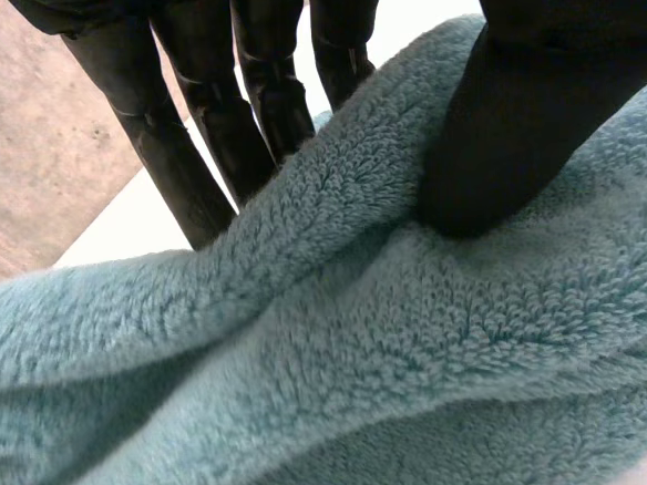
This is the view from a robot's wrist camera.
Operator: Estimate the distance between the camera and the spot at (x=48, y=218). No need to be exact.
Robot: 57 cm
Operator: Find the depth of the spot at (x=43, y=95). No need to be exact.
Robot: 58 cm
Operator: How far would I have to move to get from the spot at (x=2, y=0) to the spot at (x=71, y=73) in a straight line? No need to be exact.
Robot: 10 cm
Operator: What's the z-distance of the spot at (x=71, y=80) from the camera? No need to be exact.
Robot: 61 cm
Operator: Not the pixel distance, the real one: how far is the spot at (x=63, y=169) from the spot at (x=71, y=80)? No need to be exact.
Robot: 13 cm
